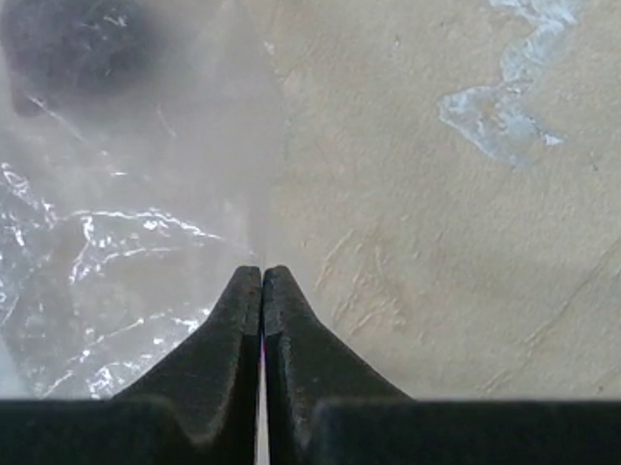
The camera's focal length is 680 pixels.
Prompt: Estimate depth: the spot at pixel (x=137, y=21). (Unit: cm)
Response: About 26.1 centimeters

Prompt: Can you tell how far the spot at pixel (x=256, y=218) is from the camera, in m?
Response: About 0.247 meters

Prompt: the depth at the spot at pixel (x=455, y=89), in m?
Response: About 0.217 meters

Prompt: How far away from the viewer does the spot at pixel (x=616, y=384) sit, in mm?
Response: About 207 millimeters

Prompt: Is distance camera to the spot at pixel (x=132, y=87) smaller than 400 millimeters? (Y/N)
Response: Y

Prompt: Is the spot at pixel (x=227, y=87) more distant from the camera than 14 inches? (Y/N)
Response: N

